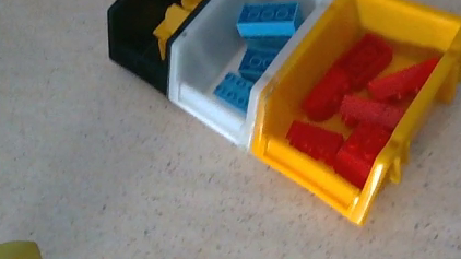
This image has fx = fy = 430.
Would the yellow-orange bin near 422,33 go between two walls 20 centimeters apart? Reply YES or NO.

YES

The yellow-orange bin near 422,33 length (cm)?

18.2 centimeters end to end.

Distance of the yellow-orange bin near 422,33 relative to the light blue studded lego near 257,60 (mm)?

Around 166 millimeters.

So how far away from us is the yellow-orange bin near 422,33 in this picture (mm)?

Roughly 376 millimeters from the viewpoint.

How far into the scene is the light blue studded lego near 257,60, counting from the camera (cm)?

45.8 centimeters, roughly.

